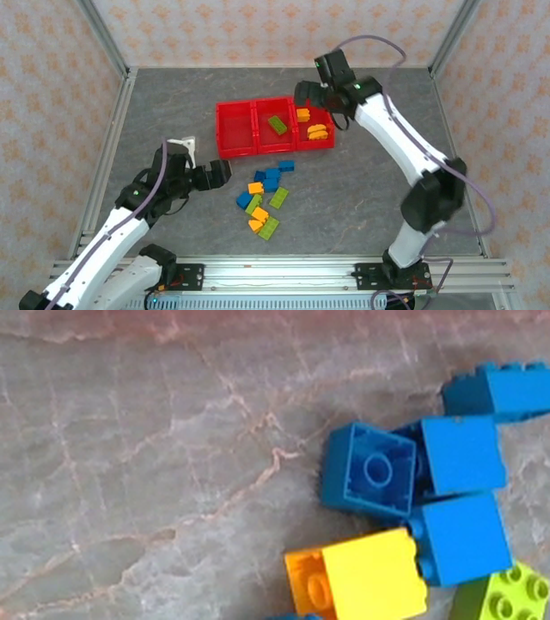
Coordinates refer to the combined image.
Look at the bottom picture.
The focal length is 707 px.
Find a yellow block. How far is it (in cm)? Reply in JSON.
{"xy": [364, 581], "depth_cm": 25.6}
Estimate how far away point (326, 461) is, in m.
0.292
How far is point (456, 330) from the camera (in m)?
0.353
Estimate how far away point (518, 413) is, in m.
0.320
